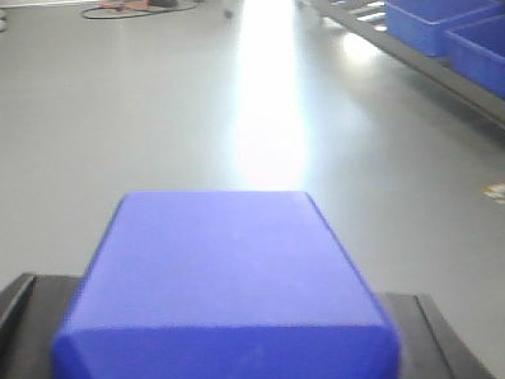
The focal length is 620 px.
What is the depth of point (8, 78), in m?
2.943
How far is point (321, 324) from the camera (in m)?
0.077
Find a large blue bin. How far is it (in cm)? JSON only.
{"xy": [224, 354], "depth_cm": 7.4}
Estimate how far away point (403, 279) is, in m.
1.629
